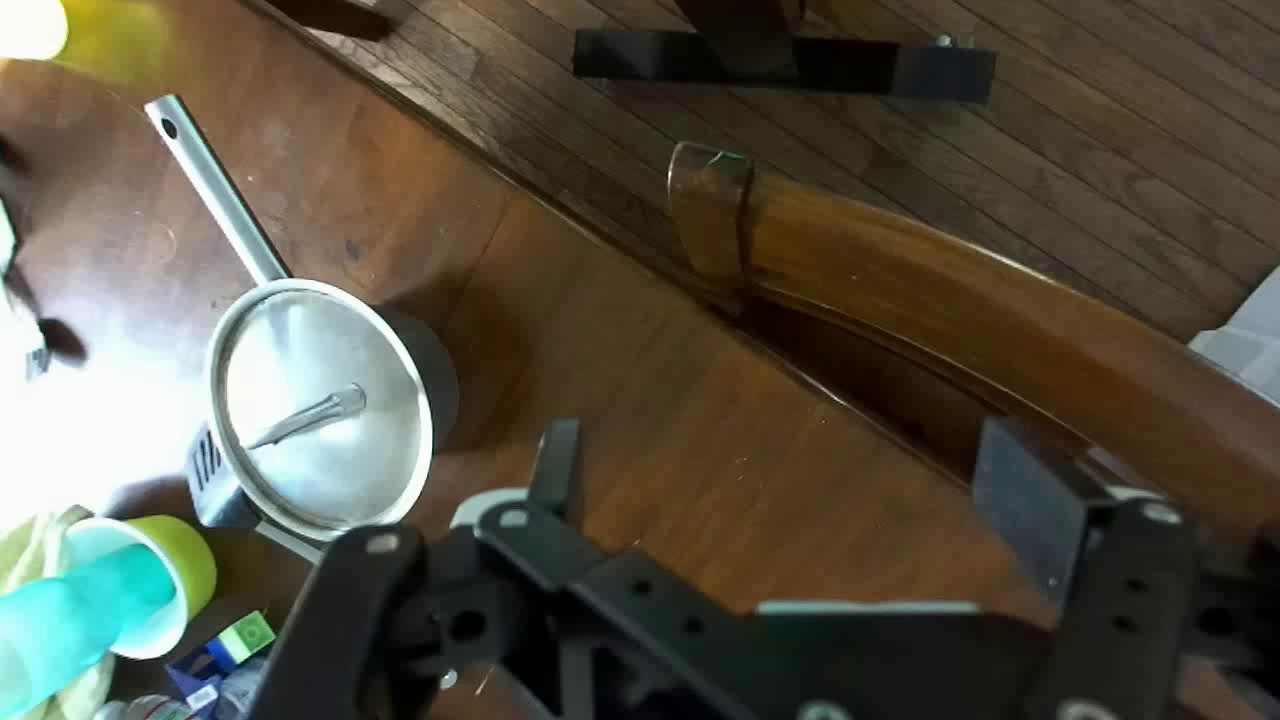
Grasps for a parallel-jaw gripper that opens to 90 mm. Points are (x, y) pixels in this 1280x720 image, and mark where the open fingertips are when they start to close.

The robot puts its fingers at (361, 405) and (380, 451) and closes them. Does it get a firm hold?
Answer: No

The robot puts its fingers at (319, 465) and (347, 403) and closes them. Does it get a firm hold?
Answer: No

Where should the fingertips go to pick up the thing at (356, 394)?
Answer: [[302, 393], [329, 436]]

